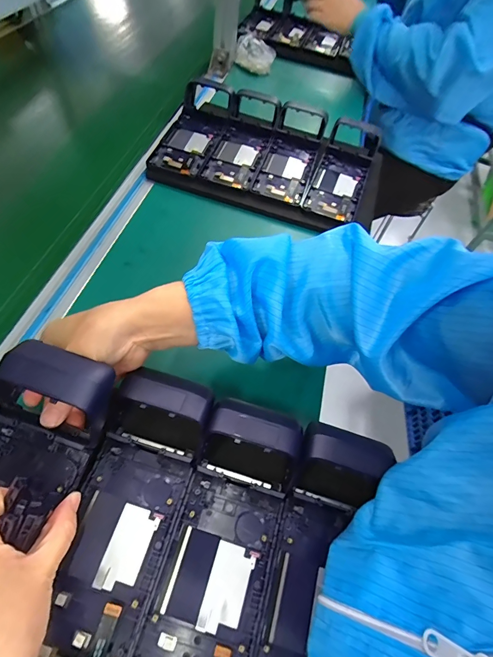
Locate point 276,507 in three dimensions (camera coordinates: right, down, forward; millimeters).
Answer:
(25, 150, 300)

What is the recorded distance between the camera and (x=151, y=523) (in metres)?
0.28

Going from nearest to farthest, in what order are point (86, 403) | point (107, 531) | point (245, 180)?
point (86, 403), point (107, 531), point (245, 180)

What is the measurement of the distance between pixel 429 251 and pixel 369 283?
54 mm

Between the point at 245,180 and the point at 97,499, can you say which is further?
the point at 245,180

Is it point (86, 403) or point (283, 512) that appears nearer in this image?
point (86, 403)

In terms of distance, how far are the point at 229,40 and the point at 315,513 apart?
864 mm

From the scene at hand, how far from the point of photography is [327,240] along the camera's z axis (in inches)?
11.86

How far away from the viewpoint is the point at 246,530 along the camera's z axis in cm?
29.0

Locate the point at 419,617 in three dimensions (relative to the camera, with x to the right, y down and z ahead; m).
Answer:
(0.089, 0.149, 0.184)

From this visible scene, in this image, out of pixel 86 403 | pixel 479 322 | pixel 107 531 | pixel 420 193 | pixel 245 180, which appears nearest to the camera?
pixel 479 322

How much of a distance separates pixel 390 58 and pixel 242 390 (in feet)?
2.49

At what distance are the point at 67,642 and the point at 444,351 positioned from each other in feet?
1.07

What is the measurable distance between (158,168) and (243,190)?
13.3 cm

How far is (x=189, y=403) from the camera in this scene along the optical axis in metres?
0.30

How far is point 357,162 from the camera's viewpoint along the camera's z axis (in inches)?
23.39

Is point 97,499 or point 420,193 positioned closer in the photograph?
point 97,499

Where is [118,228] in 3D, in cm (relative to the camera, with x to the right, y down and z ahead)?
(-16.9, -13.2, 47.2)

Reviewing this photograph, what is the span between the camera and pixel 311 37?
0.87 metres

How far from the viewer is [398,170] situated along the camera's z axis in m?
1.00

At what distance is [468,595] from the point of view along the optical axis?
0.17m

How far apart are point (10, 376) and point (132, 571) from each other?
0.17 metres

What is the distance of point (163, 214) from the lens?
49.7 centimetres
